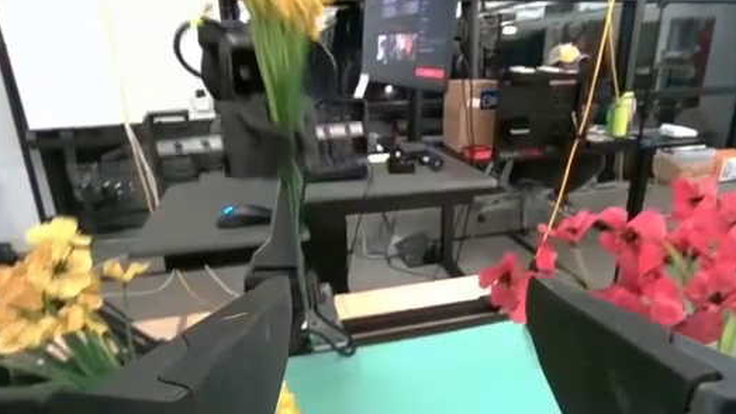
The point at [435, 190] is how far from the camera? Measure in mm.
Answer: 1014
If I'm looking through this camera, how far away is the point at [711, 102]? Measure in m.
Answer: 4.514
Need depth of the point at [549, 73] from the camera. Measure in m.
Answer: 2.239
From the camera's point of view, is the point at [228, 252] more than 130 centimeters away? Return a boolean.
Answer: False
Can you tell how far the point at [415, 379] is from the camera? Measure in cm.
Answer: 59.7
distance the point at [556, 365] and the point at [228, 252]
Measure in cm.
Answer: 89.1
